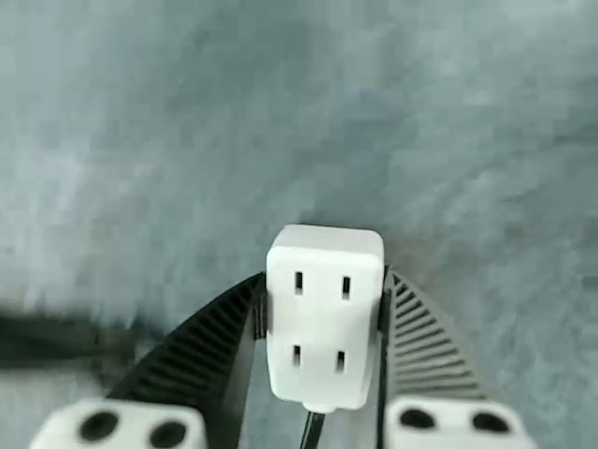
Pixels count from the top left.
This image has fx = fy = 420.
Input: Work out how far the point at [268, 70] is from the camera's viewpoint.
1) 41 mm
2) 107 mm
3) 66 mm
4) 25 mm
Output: 2) 107 mm
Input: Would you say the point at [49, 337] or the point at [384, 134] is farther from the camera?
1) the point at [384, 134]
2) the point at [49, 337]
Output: 2) the point at [49, 337]
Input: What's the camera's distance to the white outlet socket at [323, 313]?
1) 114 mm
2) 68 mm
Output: 1) 114 mm
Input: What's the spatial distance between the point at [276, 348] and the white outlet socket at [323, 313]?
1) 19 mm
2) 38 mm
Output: 1) 19 mm
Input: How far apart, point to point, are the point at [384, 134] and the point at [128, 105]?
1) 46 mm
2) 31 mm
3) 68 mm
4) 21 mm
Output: 3) 68 mm
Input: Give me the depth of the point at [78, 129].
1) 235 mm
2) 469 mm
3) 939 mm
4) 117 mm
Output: 4) 117 mm
